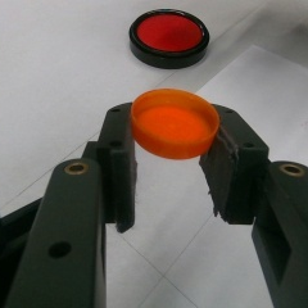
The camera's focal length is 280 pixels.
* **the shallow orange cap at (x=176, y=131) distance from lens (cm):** 10.5
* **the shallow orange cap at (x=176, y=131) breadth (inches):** 1.2
